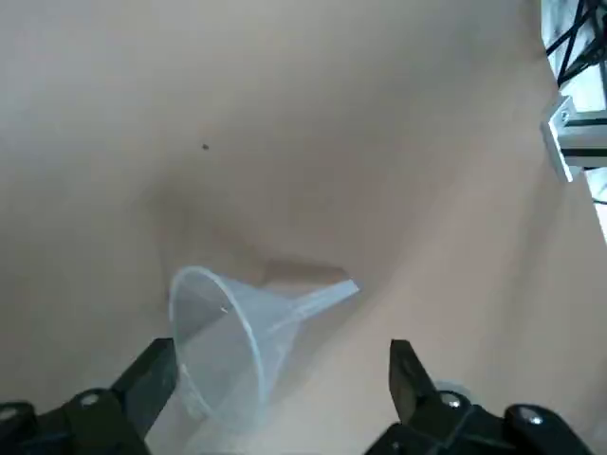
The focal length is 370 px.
**Question:** Using depth, how far is the spot at pixel (74, 308) from the spot at pixel (196, 102)?
**Answer:** Straight line: 13.3 cm.

**Question:** what is distance of the spot at pixel (314, 216) to the camera
**Answer:** 26.1 cm.

**Question:** I need to know: is the spot at pixel (538, 147) nearer the camera than the spot at pixel (334, 116) is? Reply YES or NO.
**Answer:** NO.

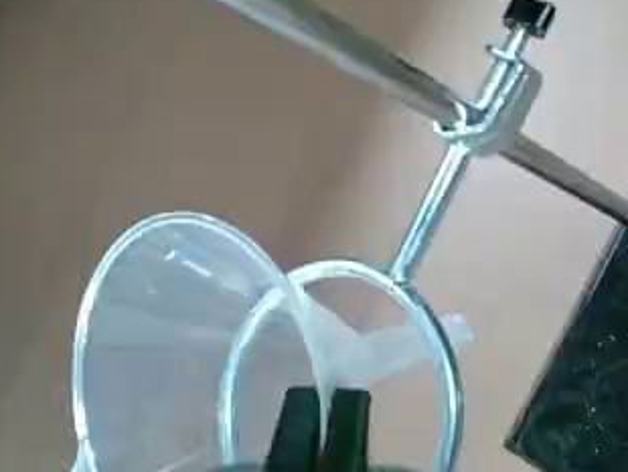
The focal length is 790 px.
**Question:** Using depth, how far is the spot at pixel (272, 223) from the spot at pixel (400, 456)?
**Answer:** Straight line: 22.5 cm.

**Question:** what is distance of the spot at pixel (272, 223) to the camera
**Answer:** 68.4 cm.

**Question:** I need to know: is the spot at pixel (491, 1) nearer the camera than the spot at pixel (602, 256) is? Reply YES or NO.
**Answer:** NO.

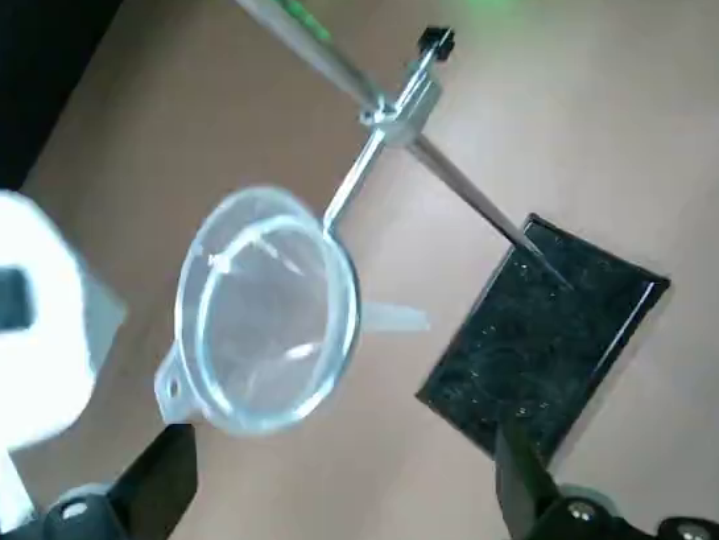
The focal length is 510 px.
**Question:** Using depth, how far is the thin metal rod located at (468, 192) from the clamp located at (406, 107)?
**Answer:** Straight line: 7.7 cm.

**Question:** what is distance of the spot at pixel (56, 149) to the camera
**Answer:** 105.6 cm.

**Question:** I need to know: is the thin metal rod located at (468, 192) nearer the camera than the clamp located at (406, 107) is? Reply YES or NO.
**Answer:** NO.

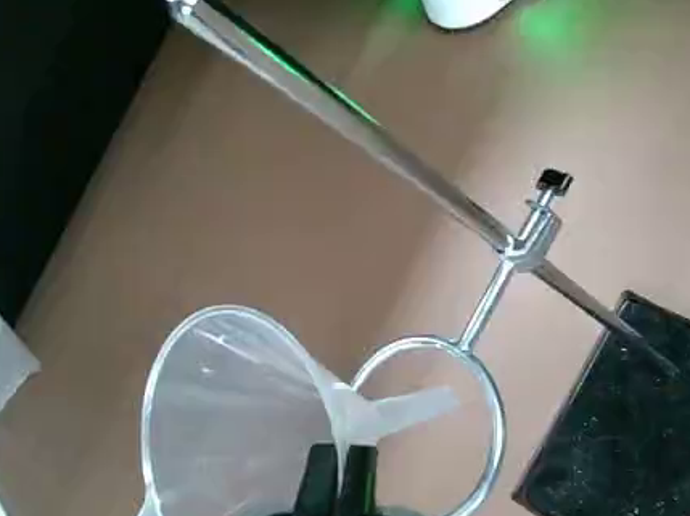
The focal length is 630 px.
**Question:** Using depth, how far is the spot at pixel (409, 251) from the spot at pixel (399, 436)?
**Answer:** Straight line: 20.2 cm.

**Question:** what is distance of the funnel located at (240, 420) to the camera
**Answer:** 21.8 cm.

**Question:** I need to know: is the spot at pixel (31, 232) nearer the camera than the spot at pixel (409, 251) is? Reply YES or NO.
**Answer:** NO.

